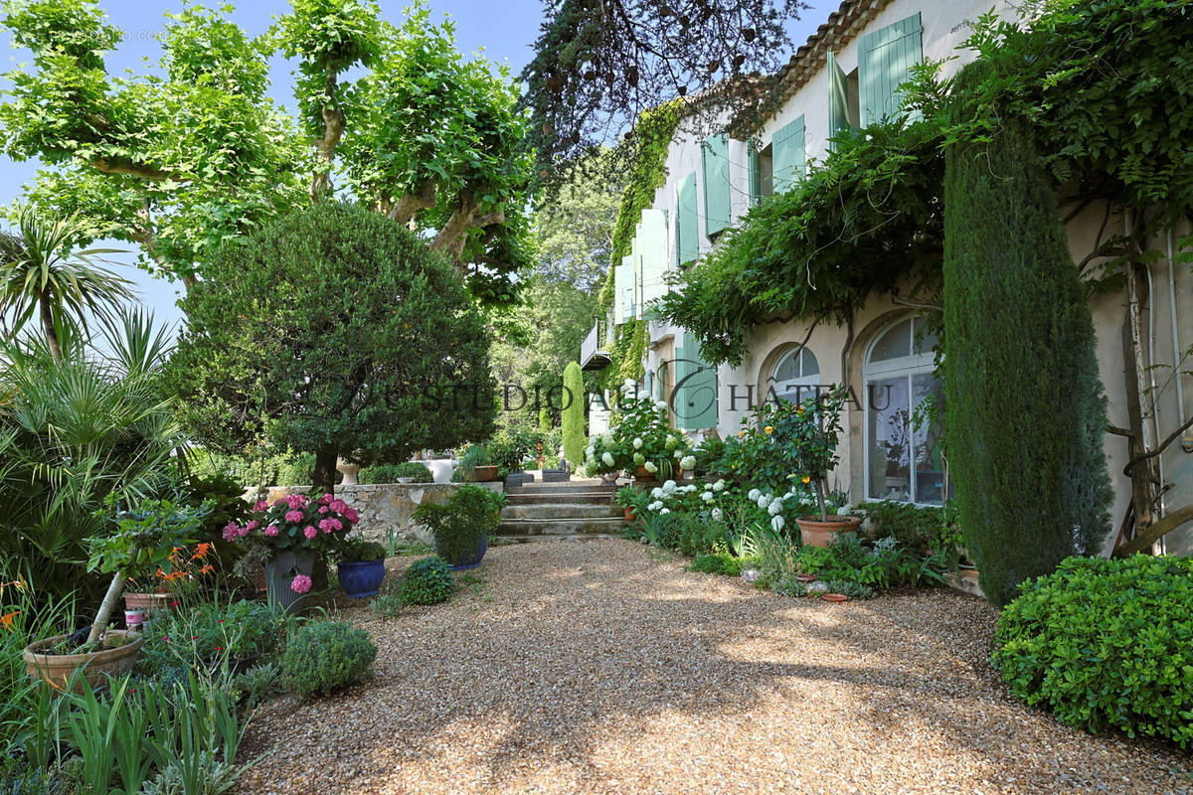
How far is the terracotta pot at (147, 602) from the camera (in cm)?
424.2
